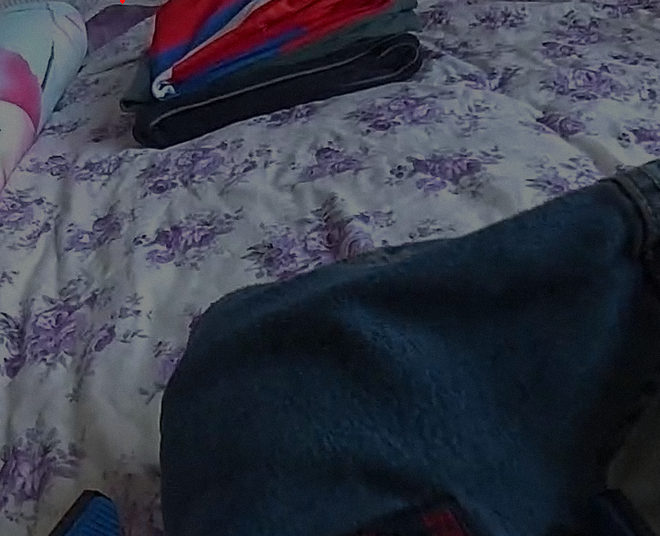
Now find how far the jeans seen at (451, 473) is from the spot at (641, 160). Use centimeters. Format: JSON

{"value_cm": 28.3}

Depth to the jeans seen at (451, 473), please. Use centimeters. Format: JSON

{"value_cm": 11.0}

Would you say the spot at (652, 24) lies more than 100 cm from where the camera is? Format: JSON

{"value": false}

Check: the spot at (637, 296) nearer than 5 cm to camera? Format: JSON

{"value": false}

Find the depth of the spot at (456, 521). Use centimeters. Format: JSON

{"value_cm": 10.3}

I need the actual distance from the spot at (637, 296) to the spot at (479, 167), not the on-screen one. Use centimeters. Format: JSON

{"value_cm": 20.3}

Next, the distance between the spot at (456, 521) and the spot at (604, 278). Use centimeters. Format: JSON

{"value_cm": 6.6}

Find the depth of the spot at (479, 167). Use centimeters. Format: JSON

{"value_cm": 31.6}

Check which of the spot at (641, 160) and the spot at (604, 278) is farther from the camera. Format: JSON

{"value": "spot at (641, 160)"}

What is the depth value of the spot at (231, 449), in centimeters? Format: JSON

{"value_cm": 12.2}

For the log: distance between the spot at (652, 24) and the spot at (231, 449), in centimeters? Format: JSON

{"value_cm": 63.4}

